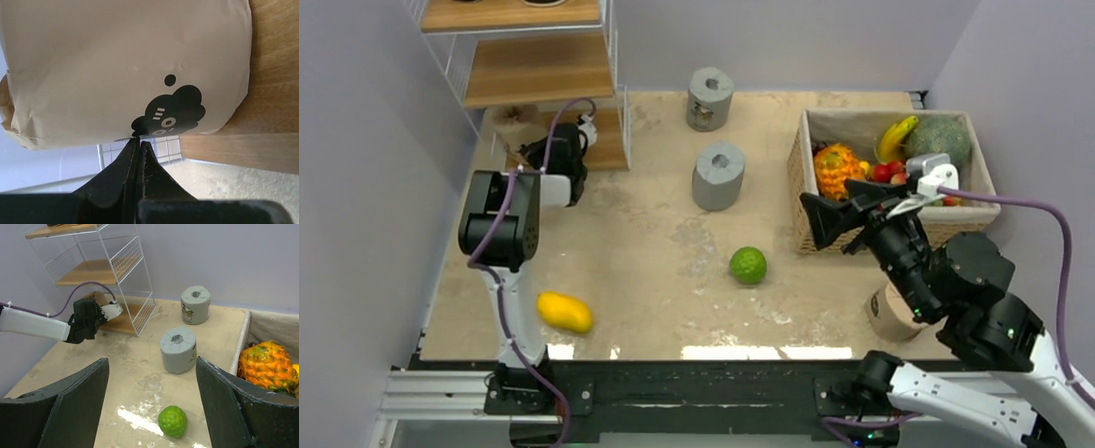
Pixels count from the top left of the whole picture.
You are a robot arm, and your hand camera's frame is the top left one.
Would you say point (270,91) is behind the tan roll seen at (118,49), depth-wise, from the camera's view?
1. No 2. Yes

2.

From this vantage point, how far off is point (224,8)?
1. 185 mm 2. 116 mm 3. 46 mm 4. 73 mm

2.

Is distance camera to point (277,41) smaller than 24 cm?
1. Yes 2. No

1.

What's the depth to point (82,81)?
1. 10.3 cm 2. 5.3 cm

1.

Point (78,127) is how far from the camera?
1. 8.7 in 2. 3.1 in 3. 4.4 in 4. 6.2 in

3.

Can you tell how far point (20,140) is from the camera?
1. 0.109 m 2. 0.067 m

1.

